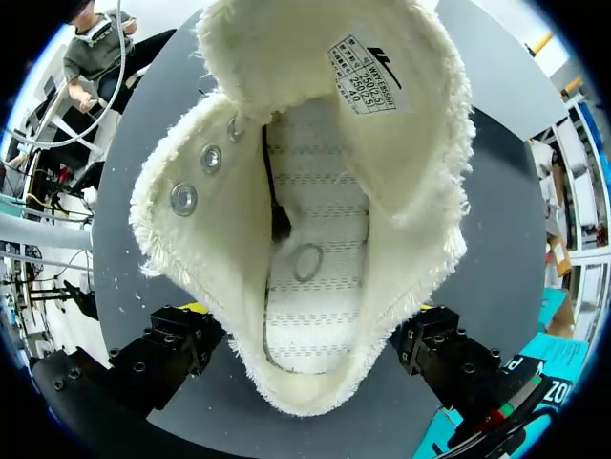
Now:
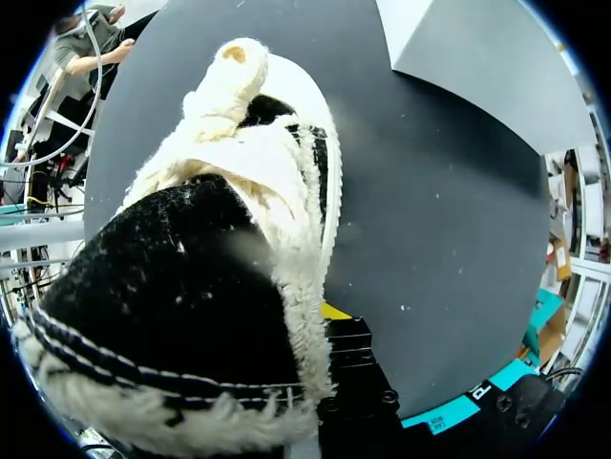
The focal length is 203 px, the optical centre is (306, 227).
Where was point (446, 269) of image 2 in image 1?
[468, 221]
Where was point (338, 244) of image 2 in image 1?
hidden
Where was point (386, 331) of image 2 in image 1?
hidden
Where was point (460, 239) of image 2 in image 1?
[473, 197]
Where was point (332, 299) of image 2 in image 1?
hidden
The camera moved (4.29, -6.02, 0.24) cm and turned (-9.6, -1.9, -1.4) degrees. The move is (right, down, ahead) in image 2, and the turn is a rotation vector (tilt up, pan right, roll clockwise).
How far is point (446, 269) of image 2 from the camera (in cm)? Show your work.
Same point in image 1: (468, 221)
Lens distortion: too large to triangulate
Depth ≈ 13.7 cm
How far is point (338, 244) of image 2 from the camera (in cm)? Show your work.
Same point in image 1: hidden, so can't triangulate
Depth ≈ 13.6 cm
